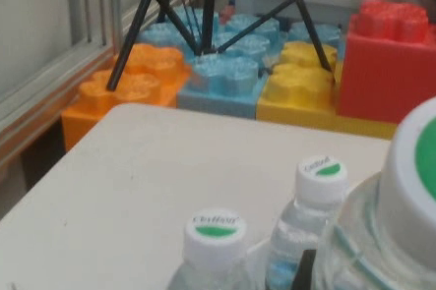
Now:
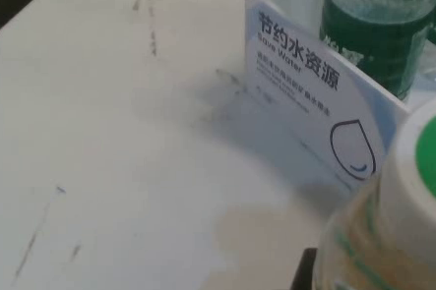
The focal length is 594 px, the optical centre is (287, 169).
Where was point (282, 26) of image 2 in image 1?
out of view
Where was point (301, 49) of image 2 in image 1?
out of view
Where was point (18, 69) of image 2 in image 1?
out of view
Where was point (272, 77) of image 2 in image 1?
out of view
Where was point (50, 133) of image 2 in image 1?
out of view
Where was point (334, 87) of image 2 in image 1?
out of view
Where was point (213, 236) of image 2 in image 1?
out of view
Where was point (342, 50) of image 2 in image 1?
out of view
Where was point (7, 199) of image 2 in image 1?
out of view
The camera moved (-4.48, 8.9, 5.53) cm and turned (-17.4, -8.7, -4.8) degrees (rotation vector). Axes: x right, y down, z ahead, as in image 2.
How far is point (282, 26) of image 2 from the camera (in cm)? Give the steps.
Same point in image 1: out of view, so can't triangulate
Depth by eye: about 33.3 cm
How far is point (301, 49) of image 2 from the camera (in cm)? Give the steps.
Same point in image 1: out of view, so can't triangulate
Depth by eye: about 33.0 cm
